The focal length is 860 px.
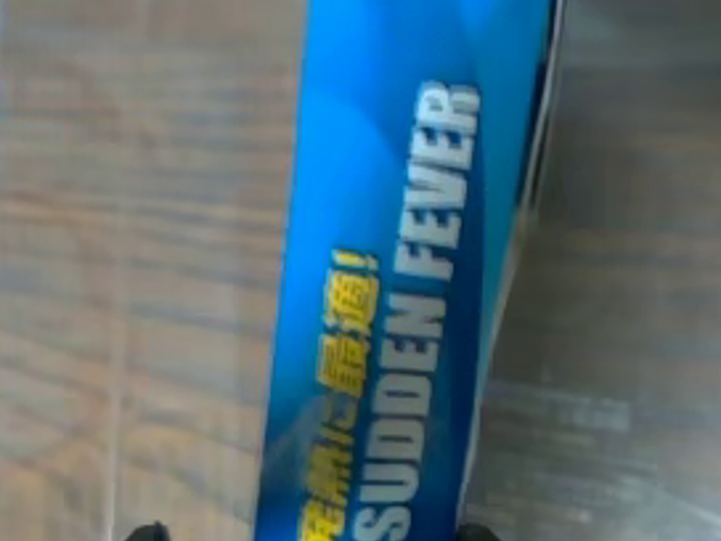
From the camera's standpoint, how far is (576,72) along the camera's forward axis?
0.594 feet

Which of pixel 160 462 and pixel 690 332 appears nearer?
pixel 690 332

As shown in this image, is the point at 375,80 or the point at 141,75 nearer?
the point at 375,80

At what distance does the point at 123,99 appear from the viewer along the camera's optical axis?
0.229 meters

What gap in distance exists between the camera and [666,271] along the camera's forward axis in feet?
0.574

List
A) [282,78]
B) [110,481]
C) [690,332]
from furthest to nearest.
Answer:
1. [110,481]
2. [282,78]
3. [690,332]

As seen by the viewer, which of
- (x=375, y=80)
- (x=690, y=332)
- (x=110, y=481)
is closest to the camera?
(x=375, y=80)

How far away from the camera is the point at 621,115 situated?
178mm

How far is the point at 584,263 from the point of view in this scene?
0.594 feet

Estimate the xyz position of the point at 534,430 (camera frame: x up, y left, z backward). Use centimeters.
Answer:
(-3.4, -3.7, -18.6)

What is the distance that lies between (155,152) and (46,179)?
3.9 centimetres

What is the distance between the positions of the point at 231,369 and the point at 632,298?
0.098m

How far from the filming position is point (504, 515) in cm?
18.9

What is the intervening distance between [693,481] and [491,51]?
0.126 meters

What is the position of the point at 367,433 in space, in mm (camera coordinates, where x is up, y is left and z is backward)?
(-15, -1, -80)

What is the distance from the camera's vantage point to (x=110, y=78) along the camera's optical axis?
231mm

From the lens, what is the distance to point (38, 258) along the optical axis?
244 millimetres

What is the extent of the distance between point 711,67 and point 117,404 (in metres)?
0.167

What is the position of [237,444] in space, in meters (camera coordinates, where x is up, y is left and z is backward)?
(-0.044, 0.031, -0.217)

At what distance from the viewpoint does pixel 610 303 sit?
0.589ft

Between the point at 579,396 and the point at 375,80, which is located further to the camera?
the point at 579,396

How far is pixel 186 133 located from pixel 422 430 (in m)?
0.158

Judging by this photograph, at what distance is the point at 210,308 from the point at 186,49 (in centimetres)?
6.7
